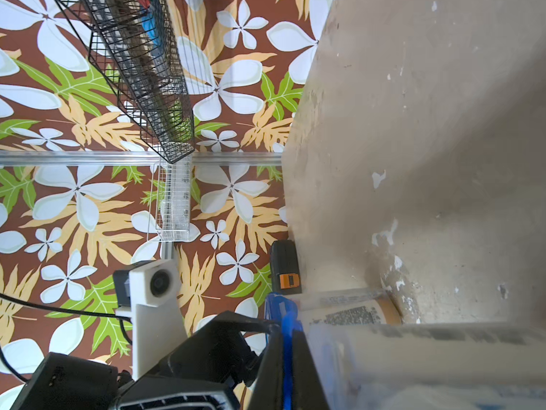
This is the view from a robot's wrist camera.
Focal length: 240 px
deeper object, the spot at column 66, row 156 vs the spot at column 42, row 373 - the spot at column 66, row 156
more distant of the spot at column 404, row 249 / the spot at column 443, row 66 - the spot at column 404, row 249
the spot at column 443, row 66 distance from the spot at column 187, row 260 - 82.1 centimeters
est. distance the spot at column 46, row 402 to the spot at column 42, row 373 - 2.0 centimeters
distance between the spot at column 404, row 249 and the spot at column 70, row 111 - 84.3 centimeters
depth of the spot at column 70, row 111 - 67.5 centimeters
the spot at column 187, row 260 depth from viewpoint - 83.8 centimeters
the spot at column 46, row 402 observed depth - 19.9 centimeters
